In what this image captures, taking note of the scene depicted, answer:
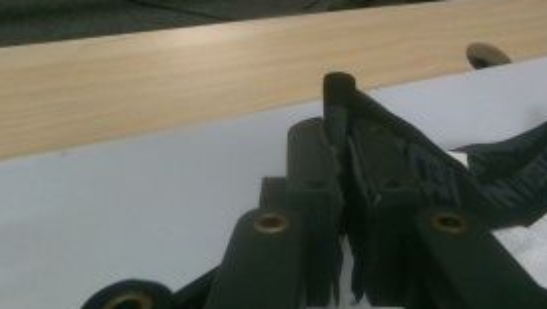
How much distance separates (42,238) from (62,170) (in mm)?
36

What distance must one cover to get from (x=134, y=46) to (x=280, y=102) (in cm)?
11.0

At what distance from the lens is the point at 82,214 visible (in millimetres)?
214

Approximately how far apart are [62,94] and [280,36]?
163 mm

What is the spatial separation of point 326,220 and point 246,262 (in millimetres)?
21

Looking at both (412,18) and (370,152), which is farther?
(412,18)

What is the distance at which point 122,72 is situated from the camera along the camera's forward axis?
29.1cm

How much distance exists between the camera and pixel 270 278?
0.062 m

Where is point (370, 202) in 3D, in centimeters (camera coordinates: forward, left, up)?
(8.0, -1.8, -0.9)

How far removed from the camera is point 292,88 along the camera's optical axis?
31.4 cm

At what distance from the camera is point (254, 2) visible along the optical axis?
4.384 ft

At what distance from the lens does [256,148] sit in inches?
9.99

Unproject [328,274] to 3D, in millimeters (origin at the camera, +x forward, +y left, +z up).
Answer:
(82, -10, -22)

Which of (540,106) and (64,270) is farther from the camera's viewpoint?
(540,106)

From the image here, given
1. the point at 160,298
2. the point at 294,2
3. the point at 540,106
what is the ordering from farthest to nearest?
the point at 294,2 → the point at 540,106 → the point at 160,298

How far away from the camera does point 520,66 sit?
0.350 metres

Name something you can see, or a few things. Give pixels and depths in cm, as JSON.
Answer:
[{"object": "black waistband", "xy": [520, 162], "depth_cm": 26.6}]

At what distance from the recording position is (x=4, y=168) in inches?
8.59
